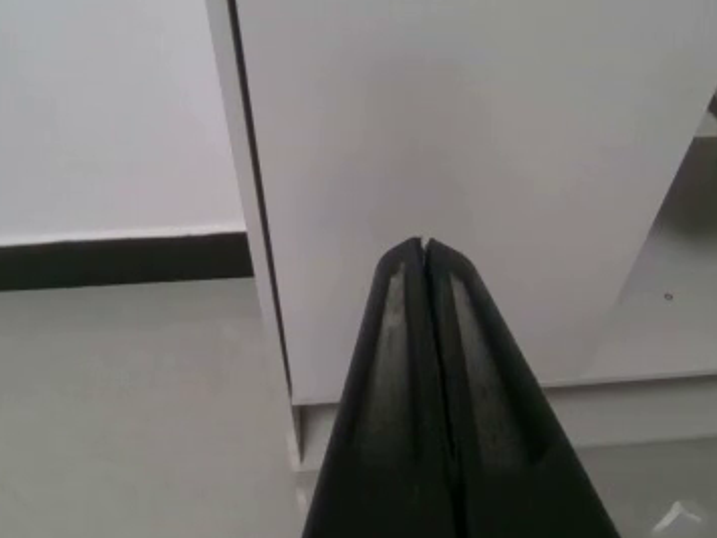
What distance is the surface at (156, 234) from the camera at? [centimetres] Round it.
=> 65 centimetres.
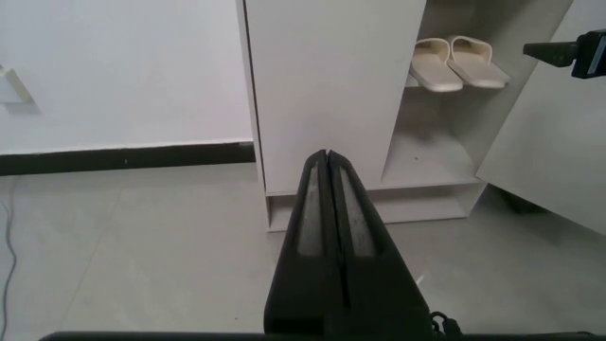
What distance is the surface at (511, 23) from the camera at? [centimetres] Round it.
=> 51 centimetres.
